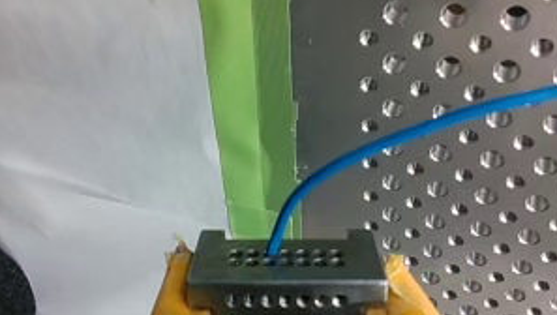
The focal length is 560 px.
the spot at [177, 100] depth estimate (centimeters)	28.2
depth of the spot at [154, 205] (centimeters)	34.7
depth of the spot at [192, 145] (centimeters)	29.8
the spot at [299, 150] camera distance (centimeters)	26.9
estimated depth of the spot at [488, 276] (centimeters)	27.4
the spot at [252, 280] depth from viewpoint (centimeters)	11.8
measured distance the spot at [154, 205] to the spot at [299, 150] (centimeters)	12.1
